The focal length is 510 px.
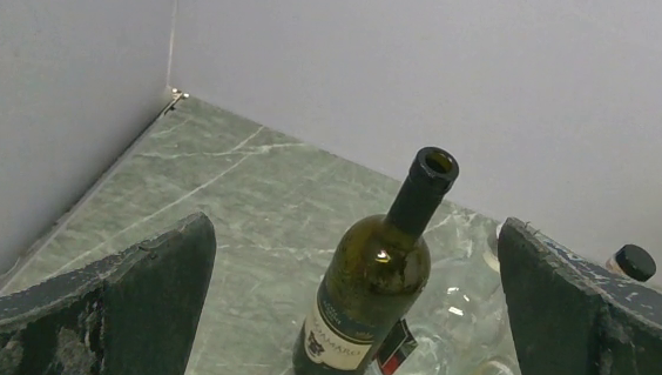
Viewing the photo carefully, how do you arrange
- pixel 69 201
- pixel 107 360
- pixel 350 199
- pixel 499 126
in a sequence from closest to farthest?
1. pixel 107 360
2. pixel 69 201
3. pixel 499 126
4. pixel 350 199

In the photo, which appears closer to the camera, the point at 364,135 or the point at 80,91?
the point at 80,91

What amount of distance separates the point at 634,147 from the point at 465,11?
0.276 meters

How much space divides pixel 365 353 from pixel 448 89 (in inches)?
13.75

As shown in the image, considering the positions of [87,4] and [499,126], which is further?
[499,126]

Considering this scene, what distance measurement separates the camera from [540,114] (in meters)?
0.611

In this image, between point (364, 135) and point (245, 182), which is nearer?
point (245, 182)

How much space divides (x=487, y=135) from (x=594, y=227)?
0.213 metres

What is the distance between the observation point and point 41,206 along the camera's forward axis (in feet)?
1.800

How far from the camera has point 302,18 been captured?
2.054 ft

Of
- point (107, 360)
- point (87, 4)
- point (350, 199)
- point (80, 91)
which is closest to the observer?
point (107, 360)

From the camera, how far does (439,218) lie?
2.300 ft

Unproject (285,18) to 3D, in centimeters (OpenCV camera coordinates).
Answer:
(-5.6, -21.2, 63.3)

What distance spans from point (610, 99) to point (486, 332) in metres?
0.337

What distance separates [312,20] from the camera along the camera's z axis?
623mm

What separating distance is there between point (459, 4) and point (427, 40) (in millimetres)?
58

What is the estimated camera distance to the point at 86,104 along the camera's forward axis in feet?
1.830

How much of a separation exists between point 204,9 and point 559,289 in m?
0.648

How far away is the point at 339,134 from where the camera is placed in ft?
2.350

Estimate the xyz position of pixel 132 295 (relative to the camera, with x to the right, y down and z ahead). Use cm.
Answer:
(-3.8, 2.1, 10.3)

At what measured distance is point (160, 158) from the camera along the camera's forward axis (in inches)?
25.53

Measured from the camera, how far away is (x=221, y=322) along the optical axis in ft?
1.719

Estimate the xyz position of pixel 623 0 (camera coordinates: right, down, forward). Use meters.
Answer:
(0.311, -0.198, 0.502)
